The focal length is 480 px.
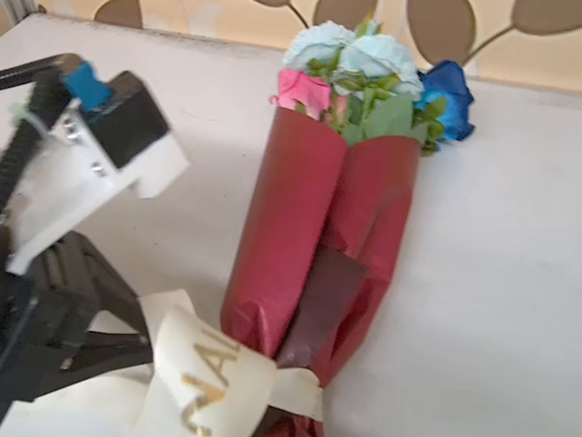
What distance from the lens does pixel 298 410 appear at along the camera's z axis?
0.274m

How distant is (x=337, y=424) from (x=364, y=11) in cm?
43.4

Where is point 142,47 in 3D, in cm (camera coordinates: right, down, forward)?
(-20.5, -22.0, 63.2)

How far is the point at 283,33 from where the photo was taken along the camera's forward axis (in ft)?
2.053

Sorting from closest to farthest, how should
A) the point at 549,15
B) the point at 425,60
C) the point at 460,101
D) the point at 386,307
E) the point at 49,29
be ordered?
the point at 386,307 < the point at 460,101 < the point at 549,15 < the point at 425,60 < the point at 49,29

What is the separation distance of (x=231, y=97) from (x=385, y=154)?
0.233 meters

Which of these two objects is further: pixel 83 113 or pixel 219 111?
pixel 219 111

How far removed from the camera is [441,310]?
366 millimetres

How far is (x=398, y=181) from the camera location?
37.6 centimetres

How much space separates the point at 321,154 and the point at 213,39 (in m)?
0.391

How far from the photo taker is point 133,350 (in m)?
0.239

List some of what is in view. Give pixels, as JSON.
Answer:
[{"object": "cream ribbon", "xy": [208, 388]}]

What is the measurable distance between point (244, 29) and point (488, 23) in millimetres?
285

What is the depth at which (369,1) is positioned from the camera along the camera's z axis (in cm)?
56.4

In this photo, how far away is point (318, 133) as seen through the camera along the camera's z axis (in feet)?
1.166

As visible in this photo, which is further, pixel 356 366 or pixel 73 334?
pixel 356 366

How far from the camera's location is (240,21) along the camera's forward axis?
24.93 inches

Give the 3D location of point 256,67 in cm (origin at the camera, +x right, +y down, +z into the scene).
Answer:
(-4.5, -17.3, 58.6)
